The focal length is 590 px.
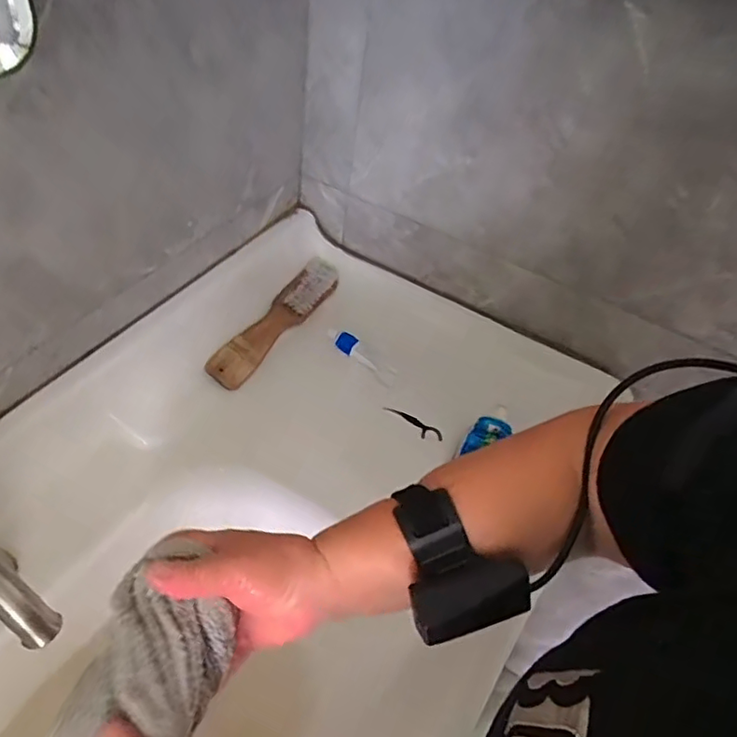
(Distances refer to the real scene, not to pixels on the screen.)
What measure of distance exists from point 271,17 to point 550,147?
27.5 centimetres

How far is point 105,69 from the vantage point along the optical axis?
45.4cm

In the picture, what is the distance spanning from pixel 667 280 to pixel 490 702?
43.0 cm

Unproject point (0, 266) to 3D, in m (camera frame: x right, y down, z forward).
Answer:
(-0.281, -0.075, 0.438)

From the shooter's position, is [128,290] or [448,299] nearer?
[128,290]

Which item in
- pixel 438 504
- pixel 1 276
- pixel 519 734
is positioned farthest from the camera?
pixel 1 276

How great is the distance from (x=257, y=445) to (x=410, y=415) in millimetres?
173

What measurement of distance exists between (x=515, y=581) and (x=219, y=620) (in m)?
0.181

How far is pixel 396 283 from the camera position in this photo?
746 millimetres

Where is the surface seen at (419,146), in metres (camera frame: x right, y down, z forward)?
(0.046, -0.216, 0.638)

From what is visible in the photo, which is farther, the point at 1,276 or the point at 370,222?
the point at 370,222

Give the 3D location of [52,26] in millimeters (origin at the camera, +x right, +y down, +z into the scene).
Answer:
(-208, -219, 403)

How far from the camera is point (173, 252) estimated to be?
59.5cm

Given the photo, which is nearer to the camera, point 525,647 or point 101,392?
point 525,647

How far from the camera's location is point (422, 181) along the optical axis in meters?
0.663

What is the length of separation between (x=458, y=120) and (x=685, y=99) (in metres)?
0.183

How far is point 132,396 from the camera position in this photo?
1.929 ft

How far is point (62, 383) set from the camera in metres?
0.544

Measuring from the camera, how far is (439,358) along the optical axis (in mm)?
689

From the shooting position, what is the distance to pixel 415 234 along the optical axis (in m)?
0.710

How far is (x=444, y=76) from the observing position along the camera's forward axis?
0.574m

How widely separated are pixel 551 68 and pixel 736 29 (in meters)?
0.122

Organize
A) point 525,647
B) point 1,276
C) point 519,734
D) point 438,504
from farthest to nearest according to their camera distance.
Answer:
point 525,647 > point 1,276 > point 438,504 > point 519,734
